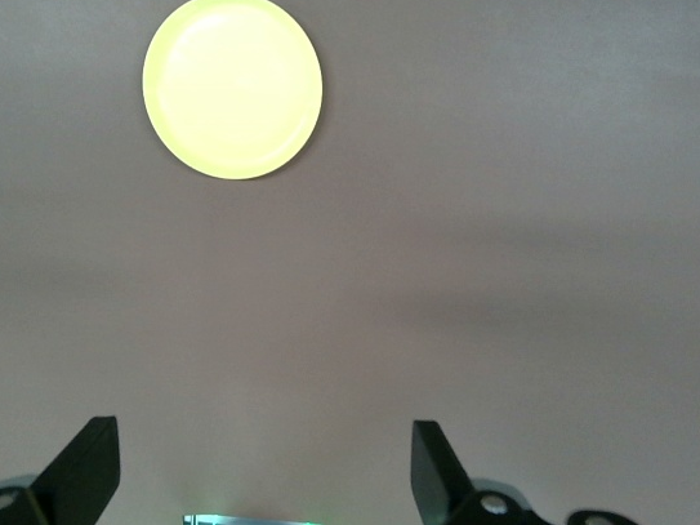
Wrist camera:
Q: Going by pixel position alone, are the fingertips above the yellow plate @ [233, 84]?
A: No
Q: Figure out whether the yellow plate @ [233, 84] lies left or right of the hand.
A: left
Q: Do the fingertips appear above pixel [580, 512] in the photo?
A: Yes
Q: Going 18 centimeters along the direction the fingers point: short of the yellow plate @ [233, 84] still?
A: Yes
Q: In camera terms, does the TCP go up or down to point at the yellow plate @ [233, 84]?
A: up
